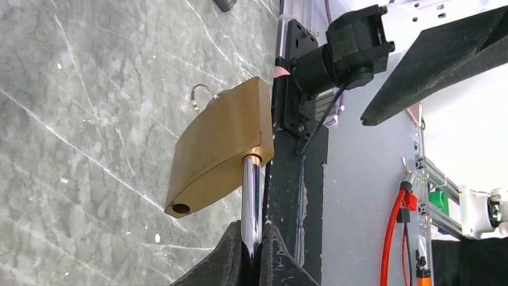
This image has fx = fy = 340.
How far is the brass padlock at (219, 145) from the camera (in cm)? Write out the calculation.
True size ≈ 6.5 cm
Opposite edges: (167, 191), (270, 103)
Apparent size = √((270 − 167)² + (191 − 103)²) = 135 px
Distance from the camera = focal length × true size ÷ apparent size = 340 × 6.5 ÷ 135 = 16.4 cm
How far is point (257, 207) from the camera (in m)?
0.127
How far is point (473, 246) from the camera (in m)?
0.989
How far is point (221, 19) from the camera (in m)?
0.436
